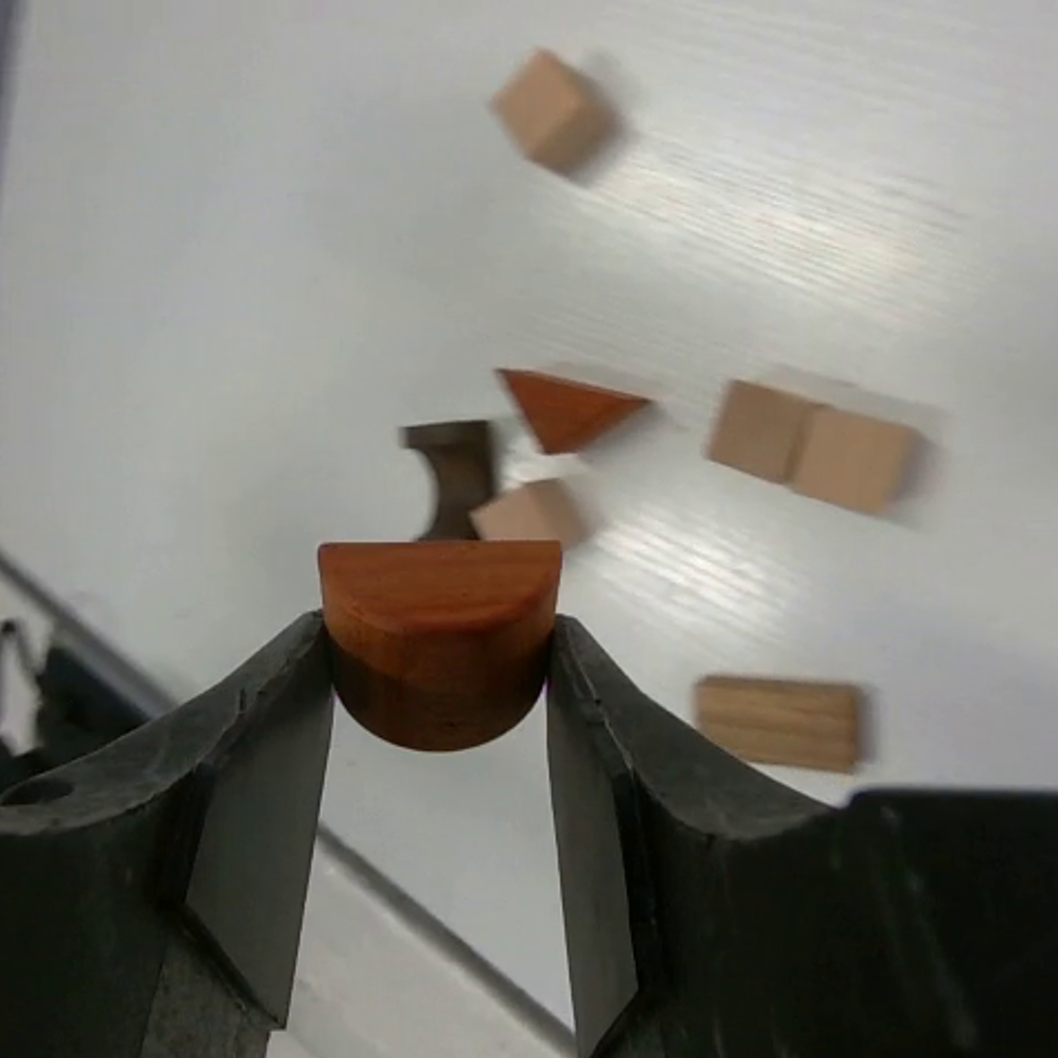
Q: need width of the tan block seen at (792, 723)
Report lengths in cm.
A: 3.2 centimetres
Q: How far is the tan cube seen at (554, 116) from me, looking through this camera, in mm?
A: 330 millimetres
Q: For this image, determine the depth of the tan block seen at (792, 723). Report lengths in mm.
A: 327 millimetres
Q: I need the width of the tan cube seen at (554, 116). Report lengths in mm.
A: 41 millimetres
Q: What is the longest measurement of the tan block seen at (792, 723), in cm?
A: 5.9 centimetres
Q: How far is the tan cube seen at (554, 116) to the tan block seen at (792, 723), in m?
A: 0.246 metres
